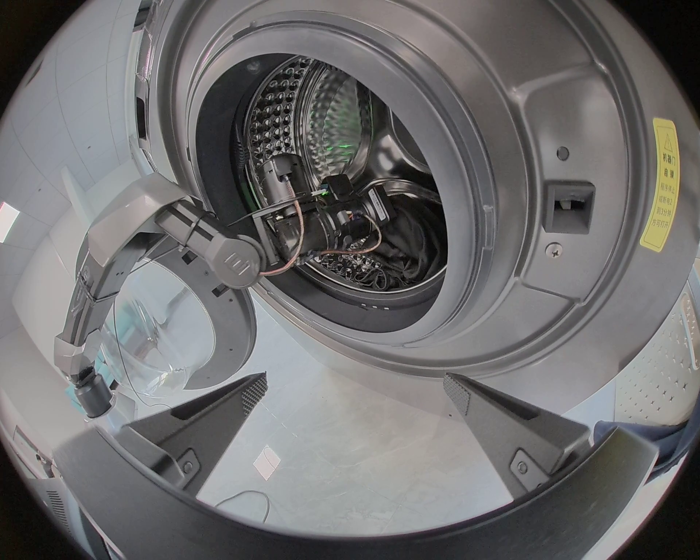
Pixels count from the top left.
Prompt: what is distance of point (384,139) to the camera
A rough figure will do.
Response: about 30 cm

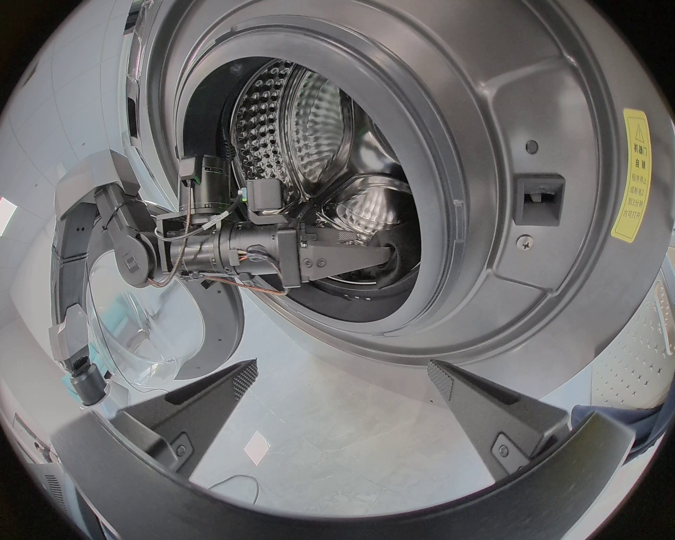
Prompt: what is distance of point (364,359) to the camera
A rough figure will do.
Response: about 28 cm

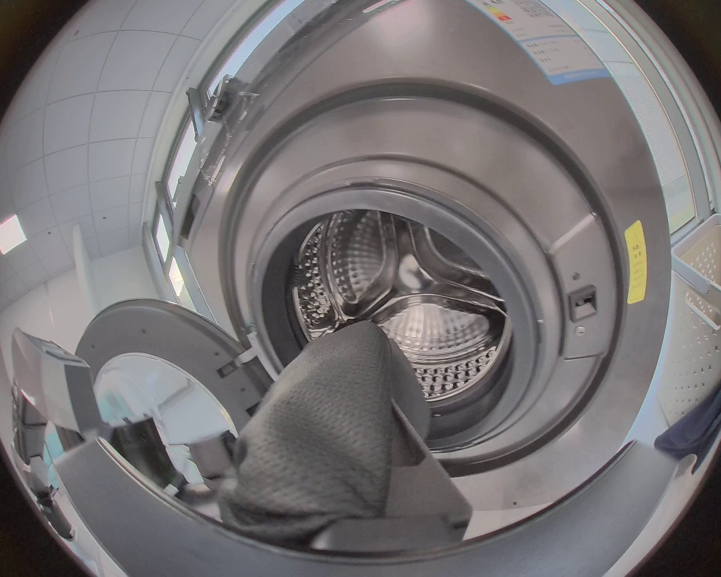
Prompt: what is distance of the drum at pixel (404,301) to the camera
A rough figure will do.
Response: about 47 cm

